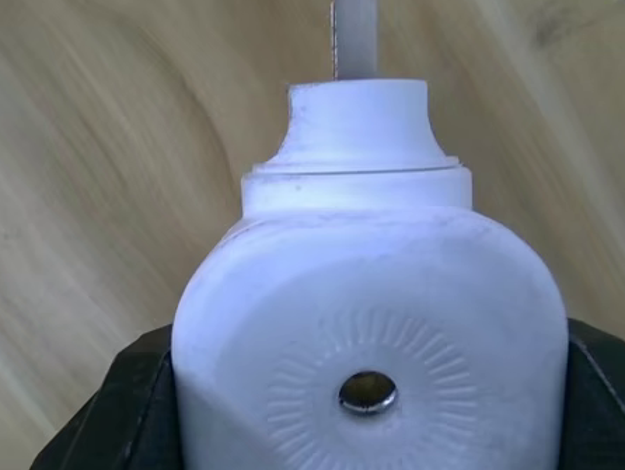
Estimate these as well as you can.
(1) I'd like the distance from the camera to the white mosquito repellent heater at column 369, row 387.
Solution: ~8.1 cm
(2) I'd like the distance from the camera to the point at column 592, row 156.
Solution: ~13.4 cm
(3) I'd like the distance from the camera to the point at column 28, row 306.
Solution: ~12.7 cm
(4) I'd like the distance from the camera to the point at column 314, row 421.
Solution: ~7.7 cm
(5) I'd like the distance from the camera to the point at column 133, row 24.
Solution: ~12.6 cm
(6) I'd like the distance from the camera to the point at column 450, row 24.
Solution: ~13.1 cm
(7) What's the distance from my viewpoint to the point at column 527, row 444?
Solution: ~7.7 cm
